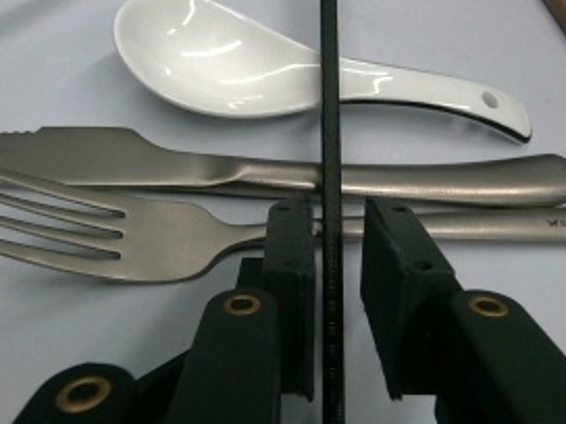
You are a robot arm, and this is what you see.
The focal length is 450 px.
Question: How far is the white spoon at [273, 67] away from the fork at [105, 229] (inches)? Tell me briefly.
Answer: About 2.8 inches apart.

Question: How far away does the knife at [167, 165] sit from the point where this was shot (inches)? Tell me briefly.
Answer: 5.0 inches, roughly.

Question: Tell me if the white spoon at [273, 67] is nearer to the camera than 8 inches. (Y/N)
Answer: Y

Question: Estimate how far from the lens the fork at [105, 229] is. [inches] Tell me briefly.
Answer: The camera is 4.7 inches from the fork at [105, 229].

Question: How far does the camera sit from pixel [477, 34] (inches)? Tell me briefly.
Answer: It's roughly 6.9 inches from the lens.

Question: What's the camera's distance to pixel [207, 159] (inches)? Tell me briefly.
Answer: I'd say 5.1 inches.

